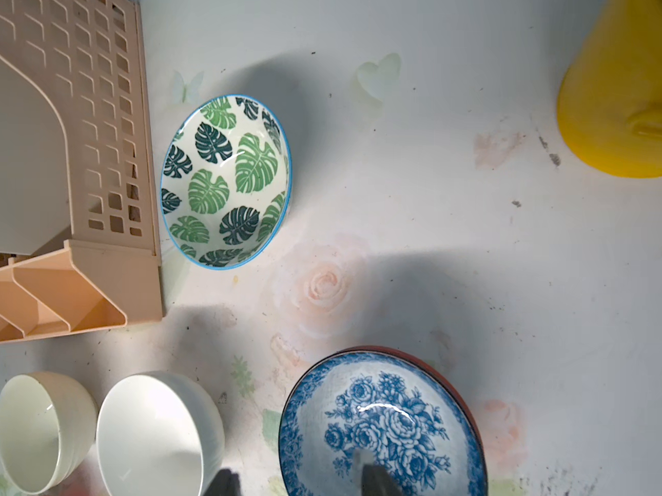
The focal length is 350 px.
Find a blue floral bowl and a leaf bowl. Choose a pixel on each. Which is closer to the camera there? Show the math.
Blue floral bowl: at (370, 399), depth ≈ 24.3 cm
Leaf bowl: at (226, 179), depth ≈ 32.0 cm
Compare the depths: 24.3 < 32.0
Closer: blue floral bowl
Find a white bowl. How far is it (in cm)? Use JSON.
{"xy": [161, 434], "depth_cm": 33.3}
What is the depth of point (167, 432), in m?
0.336
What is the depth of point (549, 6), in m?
0.228
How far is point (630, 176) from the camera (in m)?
0.207
